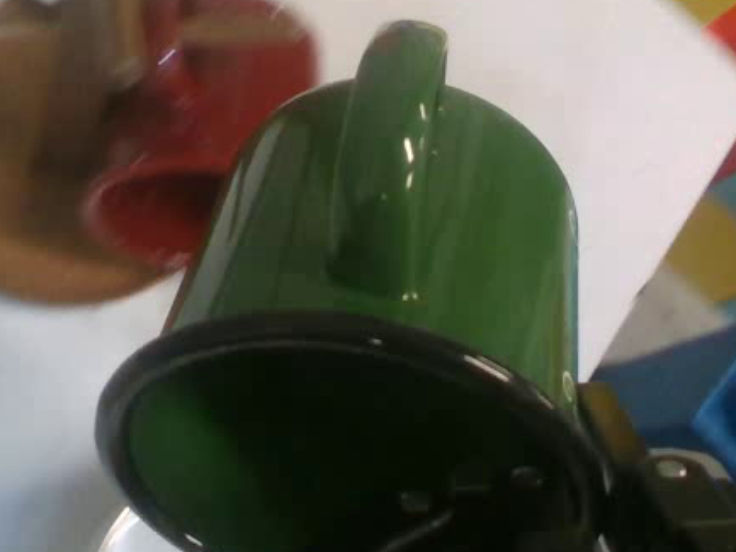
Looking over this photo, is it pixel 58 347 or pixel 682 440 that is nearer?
pixel 58 347

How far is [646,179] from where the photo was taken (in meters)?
0.610

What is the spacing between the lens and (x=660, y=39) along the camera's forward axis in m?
0.648

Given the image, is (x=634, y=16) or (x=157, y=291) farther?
(x=634, y=16)

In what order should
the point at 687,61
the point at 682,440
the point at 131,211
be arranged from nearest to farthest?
the point at 131,211, the point at 687,61, the point at 682,440

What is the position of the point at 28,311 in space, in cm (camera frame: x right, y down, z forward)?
(-15.0, 1.6, 45.6)

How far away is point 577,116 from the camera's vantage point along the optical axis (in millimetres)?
605

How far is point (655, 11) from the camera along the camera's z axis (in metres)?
0.654

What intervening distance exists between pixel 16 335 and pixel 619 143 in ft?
1.174

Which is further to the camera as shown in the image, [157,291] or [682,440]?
[682,440]

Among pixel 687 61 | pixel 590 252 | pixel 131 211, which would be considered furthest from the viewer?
pixel 687 61

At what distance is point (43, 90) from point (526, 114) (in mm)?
267

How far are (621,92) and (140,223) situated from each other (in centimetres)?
32.6

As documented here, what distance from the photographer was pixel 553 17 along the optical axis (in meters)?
0.620

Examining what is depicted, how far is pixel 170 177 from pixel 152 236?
1.12 inches

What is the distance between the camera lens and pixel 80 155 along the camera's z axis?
1.439 feet

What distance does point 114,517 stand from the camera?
1.468 feet

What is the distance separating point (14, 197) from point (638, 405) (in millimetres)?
708

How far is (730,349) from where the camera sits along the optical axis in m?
0.934

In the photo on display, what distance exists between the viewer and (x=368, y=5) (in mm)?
571

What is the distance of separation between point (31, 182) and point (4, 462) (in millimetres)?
122

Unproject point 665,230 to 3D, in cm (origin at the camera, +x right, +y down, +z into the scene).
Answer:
(17.5, -2.7, 60.4)

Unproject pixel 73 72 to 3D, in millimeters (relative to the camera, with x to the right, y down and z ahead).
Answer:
(-106, -73, 372)
